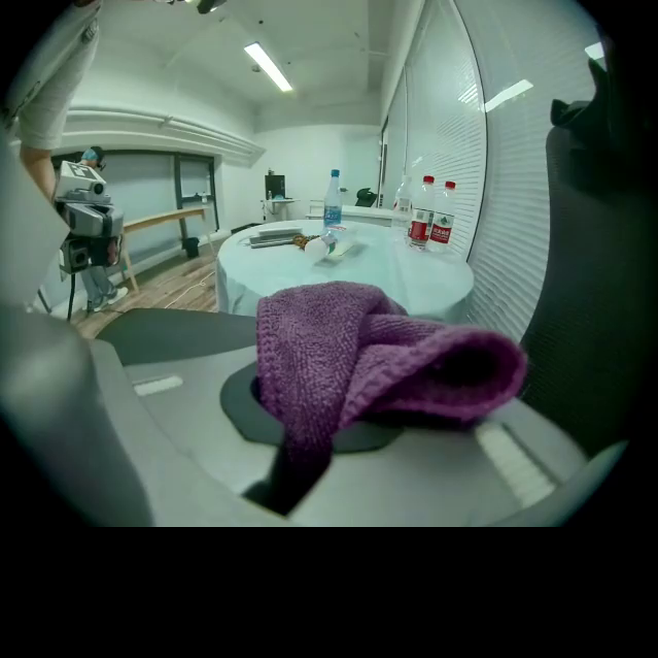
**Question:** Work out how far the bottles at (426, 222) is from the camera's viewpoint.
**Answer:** 0.42 m

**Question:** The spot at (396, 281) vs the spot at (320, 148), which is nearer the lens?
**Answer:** the spot at (396, 281)

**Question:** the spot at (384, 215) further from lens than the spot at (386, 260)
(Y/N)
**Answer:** Y

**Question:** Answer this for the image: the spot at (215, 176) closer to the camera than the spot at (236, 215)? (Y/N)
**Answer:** Y

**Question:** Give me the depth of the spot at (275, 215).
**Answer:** 3.51 m

